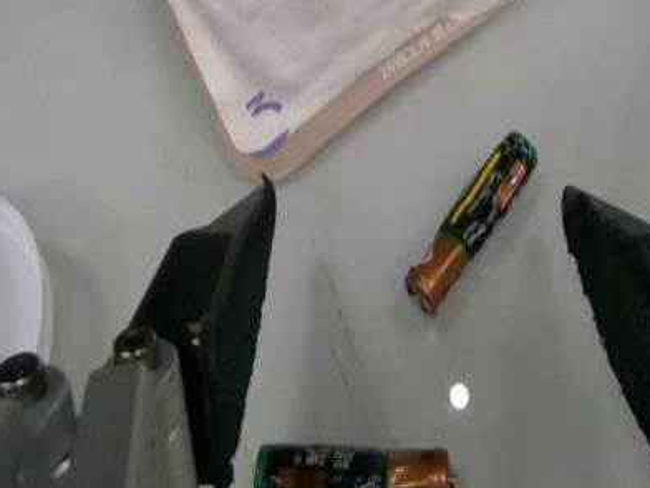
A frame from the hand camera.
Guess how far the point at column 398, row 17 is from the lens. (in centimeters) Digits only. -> 16.9
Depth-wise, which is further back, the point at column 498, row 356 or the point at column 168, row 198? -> point at column 168, row 198
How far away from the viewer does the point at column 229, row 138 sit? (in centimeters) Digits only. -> 16.8
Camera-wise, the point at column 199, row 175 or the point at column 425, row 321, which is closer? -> point at column 425, row 321
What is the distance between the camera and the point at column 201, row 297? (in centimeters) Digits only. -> 8.5
